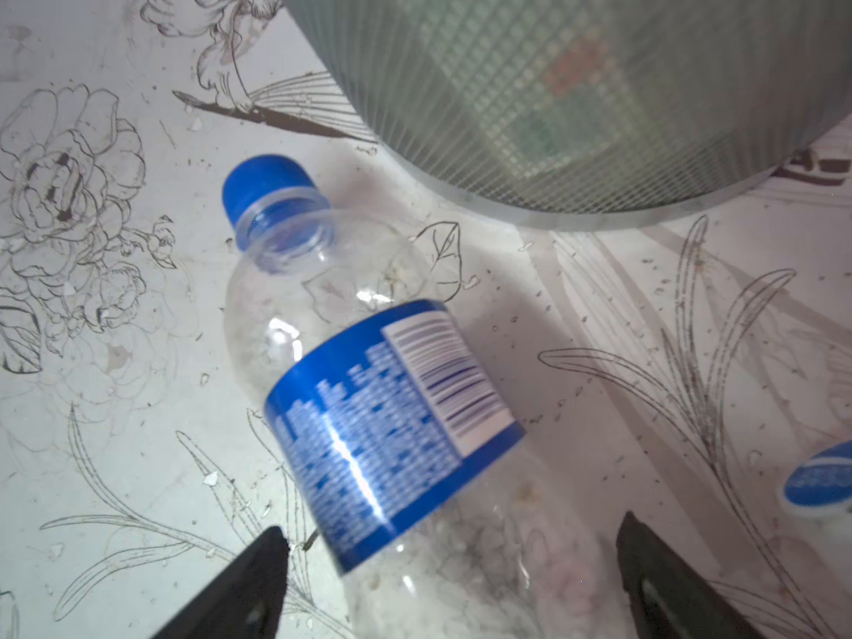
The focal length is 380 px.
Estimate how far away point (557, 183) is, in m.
0.109
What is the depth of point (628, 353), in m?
0.129
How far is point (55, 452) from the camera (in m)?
0.162
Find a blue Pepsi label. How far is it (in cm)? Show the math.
Location: (388, 416)
Edge pixels: (297, 482), (479, 365)
Apparent span = sqrt((479 - 297)^2 + (482 - 365)^2) = 216 px
Physical span: about 4.9 cm
Depth = focal length * physical span / apparent span = 380 * 4.9 / 216 = 8.6 cm
